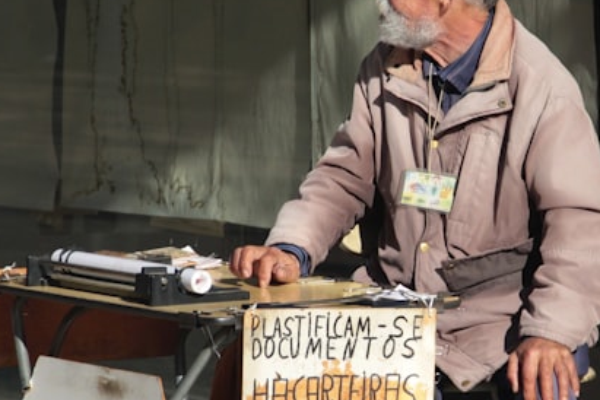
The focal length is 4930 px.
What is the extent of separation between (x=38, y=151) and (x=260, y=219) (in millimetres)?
1866

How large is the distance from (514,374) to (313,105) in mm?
4461

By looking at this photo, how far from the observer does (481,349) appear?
11132 millimetres

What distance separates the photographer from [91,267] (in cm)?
1080

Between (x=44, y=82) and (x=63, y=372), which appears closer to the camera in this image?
(x=63, y=372)

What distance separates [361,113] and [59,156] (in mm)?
5516

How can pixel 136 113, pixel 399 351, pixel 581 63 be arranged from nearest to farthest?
pixel 399 351
pixel 581 63
pixel 136 113

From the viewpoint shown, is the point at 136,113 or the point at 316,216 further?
the point at 136,113

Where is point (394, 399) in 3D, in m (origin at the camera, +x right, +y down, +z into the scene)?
(0.20, 0.42, 10.49)

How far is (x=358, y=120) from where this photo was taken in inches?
458

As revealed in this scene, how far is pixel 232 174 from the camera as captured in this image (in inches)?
621

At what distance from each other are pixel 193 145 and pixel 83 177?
36.0 inches

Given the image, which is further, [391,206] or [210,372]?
[210,372]

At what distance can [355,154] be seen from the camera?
11634mm

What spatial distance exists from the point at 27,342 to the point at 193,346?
4.40 m

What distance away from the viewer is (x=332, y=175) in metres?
11.7

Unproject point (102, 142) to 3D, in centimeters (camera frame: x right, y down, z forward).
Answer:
(-67, -20, 1674)

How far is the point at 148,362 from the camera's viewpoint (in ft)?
54.5

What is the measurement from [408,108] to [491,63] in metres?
0.29

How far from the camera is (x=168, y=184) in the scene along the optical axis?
16.2 meters

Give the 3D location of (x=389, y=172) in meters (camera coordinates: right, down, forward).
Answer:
(0.21, -0.06, 11.45)

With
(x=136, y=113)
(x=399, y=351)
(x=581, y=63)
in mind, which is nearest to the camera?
(x=399, y=351)

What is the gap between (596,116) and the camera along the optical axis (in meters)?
13.6
